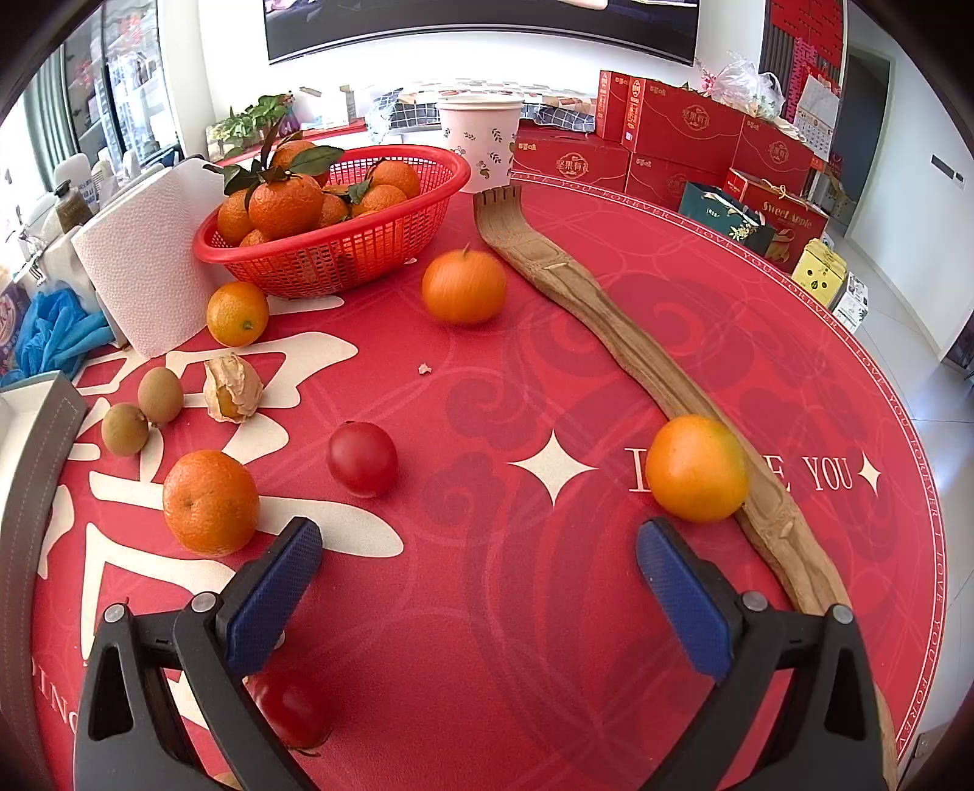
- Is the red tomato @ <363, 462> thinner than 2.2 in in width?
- yes
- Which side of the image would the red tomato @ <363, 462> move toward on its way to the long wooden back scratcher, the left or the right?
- right
